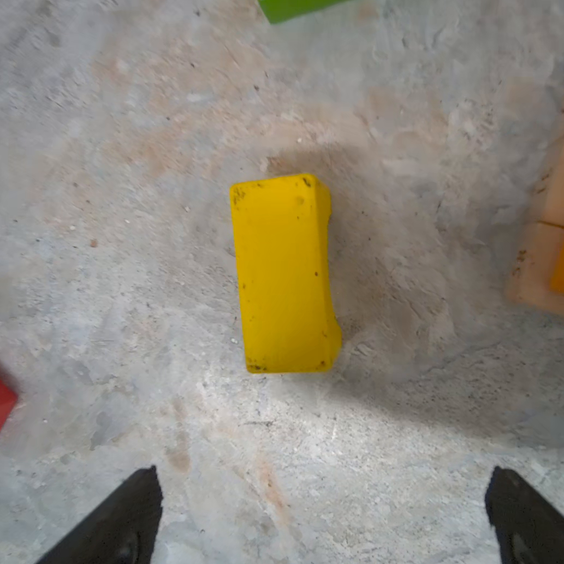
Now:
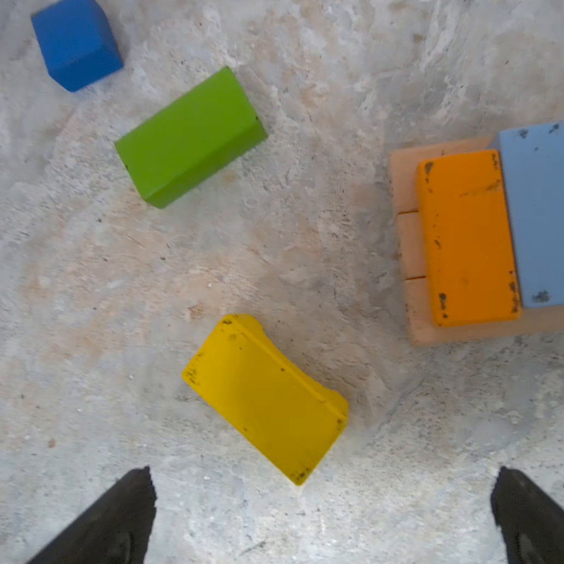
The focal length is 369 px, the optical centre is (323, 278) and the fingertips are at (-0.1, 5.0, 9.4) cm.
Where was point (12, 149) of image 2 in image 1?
out of view
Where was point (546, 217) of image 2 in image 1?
out of view
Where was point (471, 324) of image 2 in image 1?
out of view
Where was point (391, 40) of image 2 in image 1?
out of view
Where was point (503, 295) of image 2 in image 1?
out of view
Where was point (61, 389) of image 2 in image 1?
[114, 192]
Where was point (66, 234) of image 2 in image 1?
[157, 17]
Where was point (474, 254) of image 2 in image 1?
out of view
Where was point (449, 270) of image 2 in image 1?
out of view
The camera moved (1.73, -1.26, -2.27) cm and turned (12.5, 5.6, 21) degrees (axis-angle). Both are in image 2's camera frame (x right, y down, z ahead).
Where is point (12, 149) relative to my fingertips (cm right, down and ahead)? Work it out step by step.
Same point in image 1: out of view, so can't triangulate
Depth ≈ 18.3 cm
Right of the camera ≈ -15.4 cm
Down from the camera ≈ -6.1 cm
Offset = (right, down, depth) − fingertips = (-15.4, -6.1, 18.3) − (-0.1, 5.0, 9.4) = (-15.3, -11.1, 8.9) cm
Between the fingers? no
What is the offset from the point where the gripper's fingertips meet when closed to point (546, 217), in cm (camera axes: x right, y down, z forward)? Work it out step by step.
Same point in image 1: out of view, so can't triangulate
Depth ≈ 13.0 cm
Right of the camera ≈ 7.9 cm
Down from the camera ≈ -2.0 cm
Offset = (right, down, depth) − fingertips = (7.9, -2.0, 13.0) − (-0.1, 5.0, 9.4) = (8.0, -7.0, 3.6) cm
Between the fingers? no
